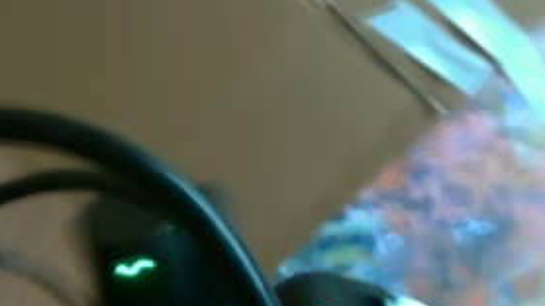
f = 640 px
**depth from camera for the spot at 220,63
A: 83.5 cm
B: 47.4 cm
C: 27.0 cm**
A

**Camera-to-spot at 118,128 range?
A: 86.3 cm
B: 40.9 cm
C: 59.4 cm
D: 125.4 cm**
A

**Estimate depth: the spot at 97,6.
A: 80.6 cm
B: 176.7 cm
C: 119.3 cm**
A

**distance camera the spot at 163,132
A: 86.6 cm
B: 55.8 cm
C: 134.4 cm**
A

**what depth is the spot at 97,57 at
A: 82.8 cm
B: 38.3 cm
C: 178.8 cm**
A

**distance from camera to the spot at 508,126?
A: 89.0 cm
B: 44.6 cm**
A

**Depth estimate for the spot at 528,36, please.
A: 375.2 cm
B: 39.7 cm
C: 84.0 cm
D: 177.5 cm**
C

